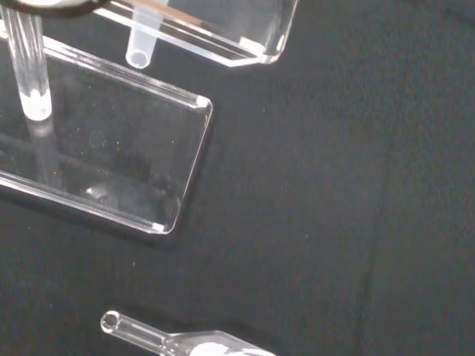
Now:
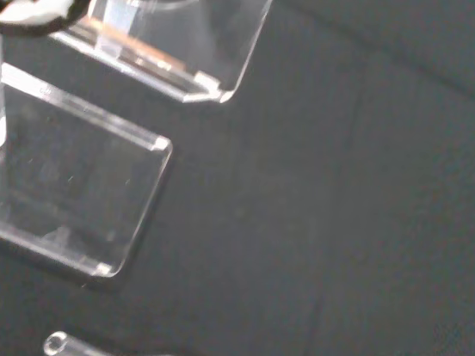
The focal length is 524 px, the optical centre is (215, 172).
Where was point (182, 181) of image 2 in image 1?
[226, 137]
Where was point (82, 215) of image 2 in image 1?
[131, 177]
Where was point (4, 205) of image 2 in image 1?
[58, 172]
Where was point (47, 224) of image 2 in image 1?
[100, 188]
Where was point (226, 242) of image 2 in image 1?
[274, 195]
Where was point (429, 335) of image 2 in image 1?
out of view
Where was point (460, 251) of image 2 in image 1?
out of view
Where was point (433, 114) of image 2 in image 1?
out of view
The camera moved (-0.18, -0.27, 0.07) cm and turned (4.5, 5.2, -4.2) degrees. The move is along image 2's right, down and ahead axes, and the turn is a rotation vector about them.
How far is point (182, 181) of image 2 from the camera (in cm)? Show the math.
Match in image 1: (226, 137)
Lens distortion: small
With the camera's turn undone = (226, 137) rotated by (-4.5, -5.2, 4.2) degrees = (179, 177)
Shift in y = 177 - 181 = -4 px, too small to triangulate
Depth by eye ≈ 35.6 cm
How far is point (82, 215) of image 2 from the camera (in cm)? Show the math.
Match in image 1: (131, 177)
Lens distortion: small
With the camera's turn undone = (131, 177) rotated by (-4.5, -5.2, 4.2) degrees = (79, 211)
Shift in y = 211 - 215 = -4 px, too small to triangulate
Depth by eye ≈ 32.2 cm
